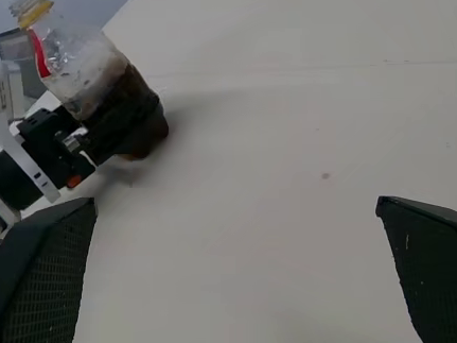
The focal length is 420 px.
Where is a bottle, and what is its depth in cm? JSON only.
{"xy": [88, 74], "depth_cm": 31.6}
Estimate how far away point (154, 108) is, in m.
0.351
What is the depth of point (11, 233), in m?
0.074
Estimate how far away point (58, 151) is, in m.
0.328
